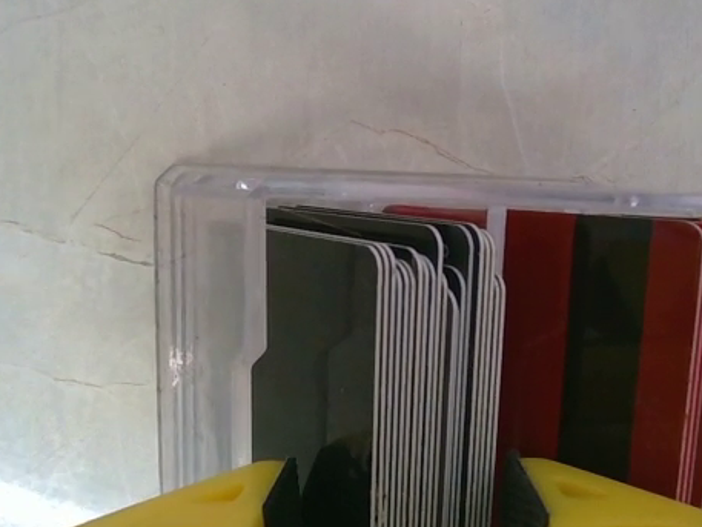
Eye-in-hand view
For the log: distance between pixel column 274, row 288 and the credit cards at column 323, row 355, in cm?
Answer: approximately 1.4 cm
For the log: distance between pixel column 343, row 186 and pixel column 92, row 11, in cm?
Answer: approximately 5.8 cm
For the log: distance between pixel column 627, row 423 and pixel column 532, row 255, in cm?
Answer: approximately 3.0 cm
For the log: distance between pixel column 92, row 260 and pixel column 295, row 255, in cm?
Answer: approximately 5.7 cm
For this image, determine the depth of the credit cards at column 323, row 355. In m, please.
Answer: approximately 0.085 m
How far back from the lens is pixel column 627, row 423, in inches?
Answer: approximately 3.5 in
